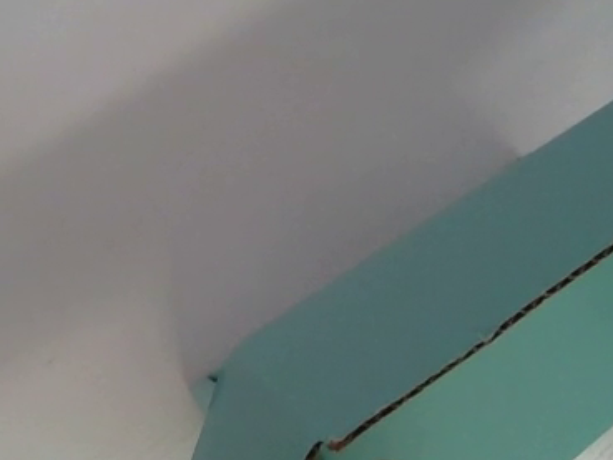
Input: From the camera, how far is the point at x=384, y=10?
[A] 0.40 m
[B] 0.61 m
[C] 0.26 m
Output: [C]
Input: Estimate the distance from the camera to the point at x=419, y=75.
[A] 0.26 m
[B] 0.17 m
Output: [A]
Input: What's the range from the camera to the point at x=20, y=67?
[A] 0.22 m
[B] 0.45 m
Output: [A]
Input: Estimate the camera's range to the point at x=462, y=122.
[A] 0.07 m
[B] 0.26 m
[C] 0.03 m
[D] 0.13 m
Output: [B]
